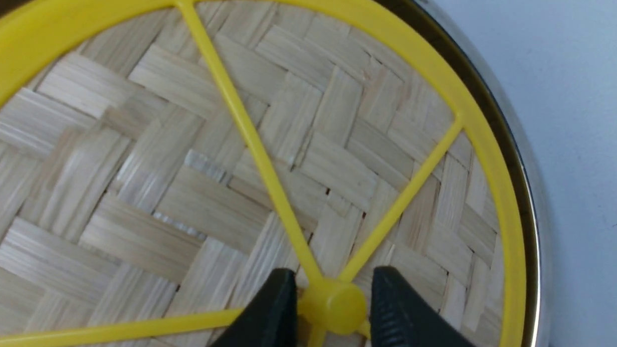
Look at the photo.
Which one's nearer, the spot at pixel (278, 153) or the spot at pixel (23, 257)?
spot at pixel (23, 257)
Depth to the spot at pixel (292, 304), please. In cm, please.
10.1
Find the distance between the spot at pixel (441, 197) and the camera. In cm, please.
16.4
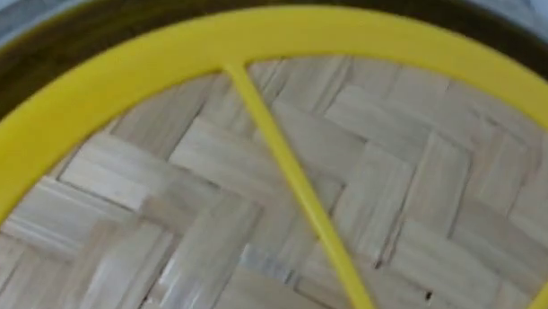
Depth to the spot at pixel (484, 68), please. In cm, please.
23.4
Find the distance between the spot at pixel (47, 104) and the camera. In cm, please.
19.6
